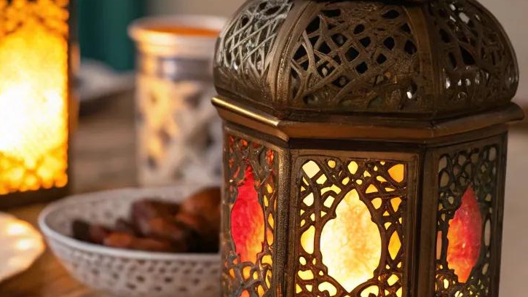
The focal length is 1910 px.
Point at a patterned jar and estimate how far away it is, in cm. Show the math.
Pixel: (176, 100)
Endpoints: (174, 15), (178, 180)
Span in pixels = √((178 - 174)² + (180 - 15)²) = 165 px
True span ≈ 10.0 cm
Distance from the camera = focal length · true span / span in pixels = 1910 · 10.0 / 165 = 115.8 cm
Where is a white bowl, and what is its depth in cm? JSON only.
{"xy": [128, 266], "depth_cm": 95.8}
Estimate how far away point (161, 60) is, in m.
1.144
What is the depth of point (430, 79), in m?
0.778
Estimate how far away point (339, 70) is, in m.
0.782
